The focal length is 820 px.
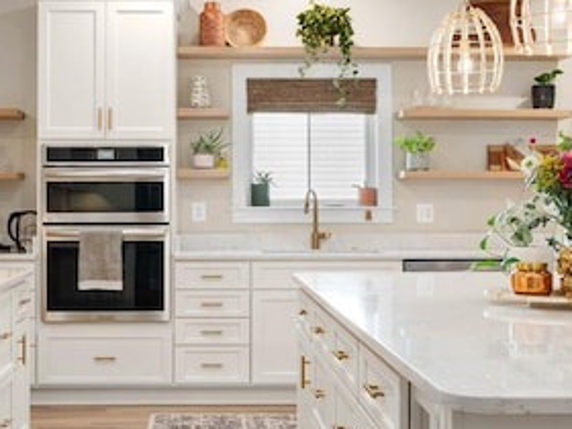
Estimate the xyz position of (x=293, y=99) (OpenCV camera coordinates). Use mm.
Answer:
(43, -783, 5597)

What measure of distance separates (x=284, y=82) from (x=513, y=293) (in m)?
3.27

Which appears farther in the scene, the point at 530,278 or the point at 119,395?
the point at 119,395

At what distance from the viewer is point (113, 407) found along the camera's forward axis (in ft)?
16.1

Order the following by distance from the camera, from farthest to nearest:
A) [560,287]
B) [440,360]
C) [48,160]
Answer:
[48,160] > [560,287] > [440,360]

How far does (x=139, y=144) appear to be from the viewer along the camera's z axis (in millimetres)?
4970

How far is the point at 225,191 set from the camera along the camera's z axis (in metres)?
5.57

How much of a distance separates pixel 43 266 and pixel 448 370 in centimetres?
382

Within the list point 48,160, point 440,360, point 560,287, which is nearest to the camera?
point 440,360

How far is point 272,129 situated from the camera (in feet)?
18.5

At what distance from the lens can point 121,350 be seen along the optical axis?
4920 millimetres

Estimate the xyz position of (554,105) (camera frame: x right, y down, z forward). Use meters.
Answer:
(1.81, -0.74, 5.74)

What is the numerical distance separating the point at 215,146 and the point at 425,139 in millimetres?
1403

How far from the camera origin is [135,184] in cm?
491

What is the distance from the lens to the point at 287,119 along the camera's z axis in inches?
223

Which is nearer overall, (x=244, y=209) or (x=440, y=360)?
(x=440, y=360)

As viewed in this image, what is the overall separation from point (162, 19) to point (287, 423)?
8.24 feet

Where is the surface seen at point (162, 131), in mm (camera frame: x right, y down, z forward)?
(-761, -508, 5007)

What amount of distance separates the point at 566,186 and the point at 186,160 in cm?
337

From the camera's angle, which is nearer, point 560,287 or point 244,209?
point 560,287

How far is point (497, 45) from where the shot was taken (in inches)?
129

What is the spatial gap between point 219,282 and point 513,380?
12.1ft

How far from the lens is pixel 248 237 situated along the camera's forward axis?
5558 mm
